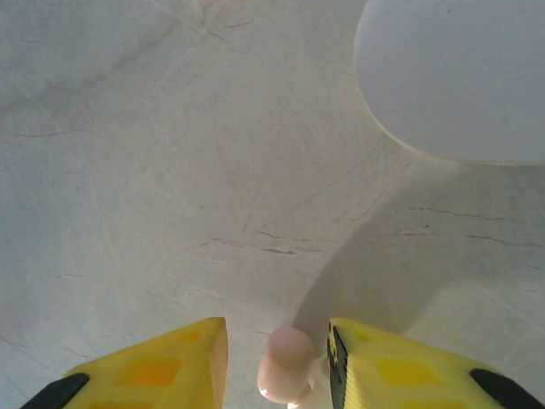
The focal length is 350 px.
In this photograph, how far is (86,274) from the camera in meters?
0.137

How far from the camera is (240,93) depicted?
0.335 ft

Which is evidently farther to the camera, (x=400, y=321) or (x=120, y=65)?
(x=120, y=65)

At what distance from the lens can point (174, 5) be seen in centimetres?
10.7

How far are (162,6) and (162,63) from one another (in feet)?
0.056

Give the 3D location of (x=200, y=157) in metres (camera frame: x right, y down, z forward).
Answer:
(-0.023, -0.015, 0.110)

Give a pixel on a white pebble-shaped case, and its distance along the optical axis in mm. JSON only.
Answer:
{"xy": [458, 69], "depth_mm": 59}

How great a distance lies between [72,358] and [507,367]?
15.8cm

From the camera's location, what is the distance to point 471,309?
8.6cm

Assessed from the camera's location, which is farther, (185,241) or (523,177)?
(185,241)

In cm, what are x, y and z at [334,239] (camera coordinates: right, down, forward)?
(1.7, 1.0, 9.7)

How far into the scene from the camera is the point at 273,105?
3.90 inches

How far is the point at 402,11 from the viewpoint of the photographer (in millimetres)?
62

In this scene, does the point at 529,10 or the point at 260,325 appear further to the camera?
the point at 260,325

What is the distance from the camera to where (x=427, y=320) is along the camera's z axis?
0.298ft

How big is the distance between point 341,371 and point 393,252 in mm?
33

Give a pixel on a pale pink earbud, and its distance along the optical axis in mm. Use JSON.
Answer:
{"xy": [284, 363], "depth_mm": 98}

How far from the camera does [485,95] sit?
58 millimetres

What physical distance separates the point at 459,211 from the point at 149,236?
9.7 centimetres
